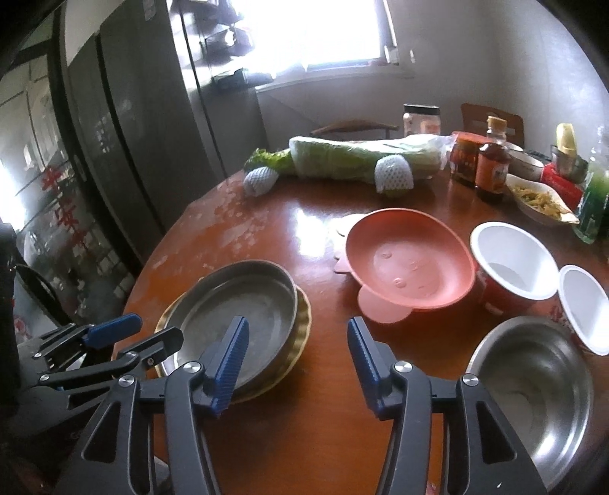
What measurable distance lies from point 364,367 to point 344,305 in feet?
0.440

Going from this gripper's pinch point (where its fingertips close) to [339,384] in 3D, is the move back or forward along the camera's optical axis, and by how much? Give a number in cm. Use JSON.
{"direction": "forward", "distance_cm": 3.4}

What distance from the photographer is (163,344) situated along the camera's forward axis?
0.128 metres

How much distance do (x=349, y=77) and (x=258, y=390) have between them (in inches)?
56.65

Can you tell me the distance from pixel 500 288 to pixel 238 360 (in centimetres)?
20.2

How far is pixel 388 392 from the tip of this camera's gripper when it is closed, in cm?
6.8

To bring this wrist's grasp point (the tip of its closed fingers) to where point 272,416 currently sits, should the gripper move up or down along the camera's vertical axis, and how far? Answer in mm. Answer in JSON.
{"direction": "down", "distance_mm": 83}

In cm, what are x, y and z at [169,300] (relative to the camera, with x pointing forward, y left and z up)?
(26.5, 16.7, -5.0)

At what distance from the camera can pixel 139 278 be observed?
313mm

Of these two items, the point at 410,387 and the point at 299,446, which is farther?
the point at 299,446

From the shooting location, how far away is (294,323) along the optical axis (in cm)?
15.8

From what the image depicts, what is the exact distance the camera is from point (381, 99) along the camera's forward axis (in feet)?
3.414

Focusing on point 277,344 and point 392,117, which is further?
point 392,117

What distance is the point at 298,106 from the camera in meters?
1.168

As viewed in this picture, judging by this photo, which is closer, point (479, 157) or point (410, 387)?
point (410, 387)

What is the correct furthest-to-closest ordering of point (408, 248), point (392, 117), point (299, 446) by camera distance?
point (392, 117), point (408, 248), point (299, 446)

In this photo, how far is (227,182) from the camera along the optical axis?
556mm

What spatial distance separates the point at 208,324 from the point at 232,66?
1.236 meters

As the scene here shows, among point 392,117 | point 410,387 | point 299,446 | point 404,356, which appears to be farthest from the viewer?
point 392,117

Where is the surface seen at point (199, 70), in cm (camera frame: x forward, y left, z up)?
(64.4, 40.5, 76.4)

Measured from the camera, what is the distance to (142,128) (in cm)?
74.1

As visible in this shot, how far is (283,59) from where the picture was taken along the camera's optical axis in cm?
100.6

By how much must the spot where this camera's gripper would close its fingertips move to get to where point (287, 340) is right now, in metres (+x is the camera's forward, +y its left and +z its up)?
(0.021, 0.010, -0.016)

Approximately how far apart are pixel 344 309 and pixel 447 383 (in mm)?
148

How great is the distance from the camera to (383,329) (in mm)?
192

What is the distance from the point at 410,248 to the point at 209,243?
0.930 feet

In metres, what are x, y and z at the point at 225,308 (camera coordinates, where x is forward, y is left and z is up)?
(0.218, 0.073, -0.047)
